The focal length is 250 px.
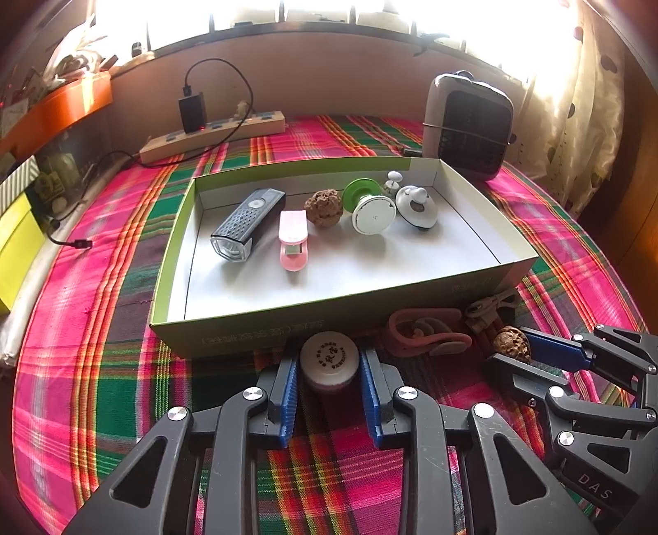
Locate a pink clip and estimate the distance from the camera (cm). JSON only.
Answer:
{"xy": [293, 241], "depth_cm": 14.1}

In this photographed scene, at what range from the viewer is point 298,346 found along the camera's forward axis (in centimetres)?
11.3

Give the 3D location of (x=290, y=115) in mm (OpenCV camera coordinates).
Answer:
(-76, -333, 432)

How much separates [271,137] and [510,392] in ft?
1.346

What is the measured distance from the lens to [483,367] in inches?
4.71

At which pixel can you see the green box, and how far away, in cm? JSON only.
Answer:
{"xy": [263, 329], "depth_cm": 10.9}

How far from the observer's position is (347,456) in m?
0.094

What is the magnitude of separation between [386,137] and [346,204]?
261 millimetres

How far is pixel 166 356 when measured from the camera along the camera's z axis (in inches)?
4.68

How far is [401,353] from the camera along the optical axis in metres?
0.118

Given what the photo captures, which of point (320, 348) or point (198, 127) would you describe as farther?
point (198, 127)

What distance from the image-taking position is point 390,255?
17.3cm

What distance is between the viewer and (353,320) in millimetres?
122

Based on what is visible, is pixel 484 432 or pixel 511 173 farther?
pixel 511 173

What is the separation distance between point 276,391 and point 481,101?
1.081 ft

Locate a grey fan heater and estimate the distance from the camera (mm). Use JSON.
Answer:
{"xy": [469, 123], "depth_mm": 218}

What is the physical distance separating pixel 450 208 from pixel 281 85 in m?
0.407

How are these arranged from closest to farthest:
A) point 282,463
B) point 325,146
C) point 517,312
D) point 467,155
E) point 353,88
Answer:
1. point 282,463
2. point 517,312
3. point 467,155
4. point 325,146
5. point 353,88

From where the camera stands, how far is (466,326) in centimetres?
13.7

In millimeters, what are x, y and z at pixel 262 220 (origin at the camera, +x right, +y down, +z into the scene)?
(-44, -40, 163)

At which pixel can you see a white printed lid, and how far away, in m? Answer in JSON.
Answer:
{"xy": [329, 357], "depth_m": 0.106}

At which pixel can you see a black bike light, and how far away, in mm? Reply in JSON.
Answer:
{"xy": [246, 222], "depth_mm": 157}

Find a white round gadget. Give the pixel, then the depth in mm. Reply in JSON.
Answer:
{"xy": [415, 206], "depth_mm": 186}
